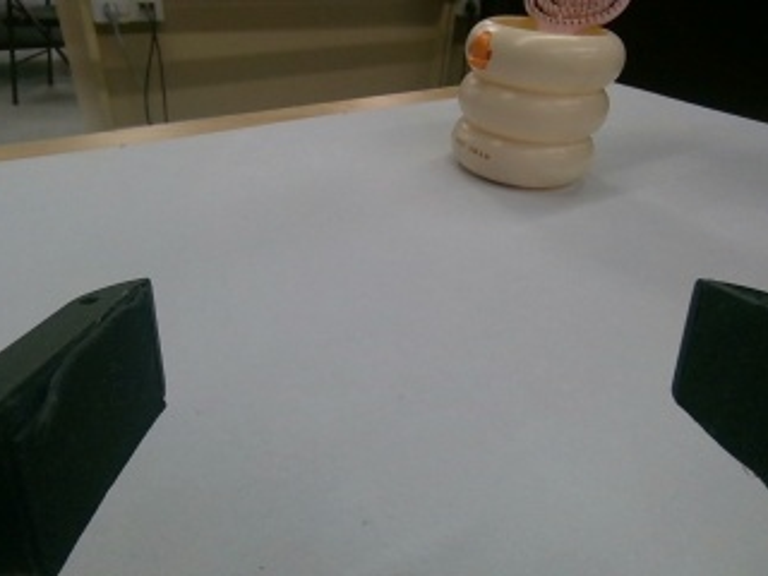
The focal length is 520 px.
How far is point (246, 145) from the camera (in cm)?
40.7
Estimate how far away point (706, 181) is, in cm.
40.6
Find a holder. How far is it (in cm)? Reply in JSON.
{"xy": [536, 102], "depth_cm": 33.1}
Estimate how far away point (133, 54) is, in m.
1.370
